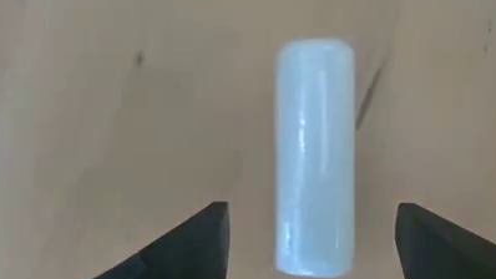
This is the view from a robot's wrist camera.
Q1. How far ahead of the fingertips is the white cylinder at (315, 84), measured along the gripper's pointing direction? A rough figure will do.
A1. 3 centimetres

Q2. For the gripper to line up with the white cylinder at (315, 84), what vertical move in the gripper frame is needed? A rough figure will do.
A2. 3 centimetres up

